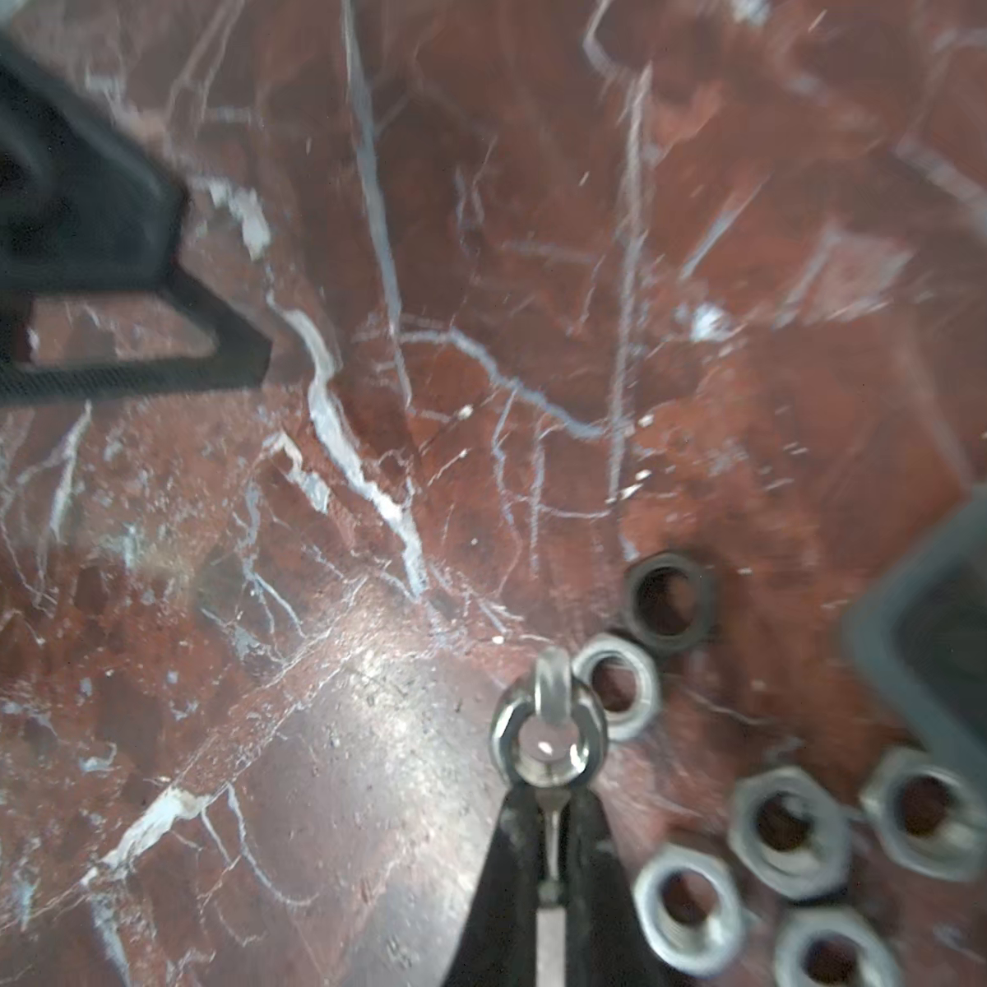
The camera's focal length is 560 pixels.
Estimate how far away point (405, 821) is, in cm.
16.1
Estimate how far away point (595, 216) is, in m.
0.184
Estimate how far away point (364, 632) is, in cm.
17.6
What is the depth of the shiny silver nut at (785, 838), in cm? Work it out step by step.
Real size ≈ 2.4 cm
Endpoints: (754, 873), (828, 793)
Size in pixels = sqrt((828 - 754)^2 + (873 - 793)^2) = 109 px
Distance from the camera = focal length * real size / size in pixels = 560 * 2.4 / 109 = 12.3 cm
